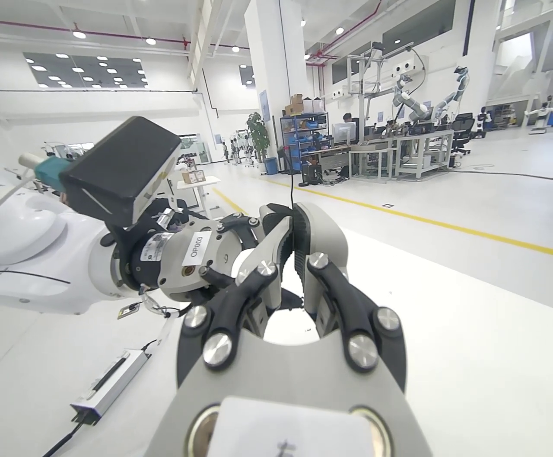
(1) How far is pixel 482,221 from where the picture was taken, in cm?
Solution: 199.2 cm or so.
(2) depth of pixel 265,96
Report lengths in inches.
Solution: Approximately 185.8 in.
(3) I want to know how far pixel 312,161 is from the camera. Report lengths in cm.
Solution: 450.8 cm.
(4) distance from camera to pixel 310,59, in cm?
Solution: About 640.0 cm.
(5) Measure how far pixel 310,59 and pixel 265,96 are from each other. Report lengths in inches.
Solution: The distance is about 121.6 in.
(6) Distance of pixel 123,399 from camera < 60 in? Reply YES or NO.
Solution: YES
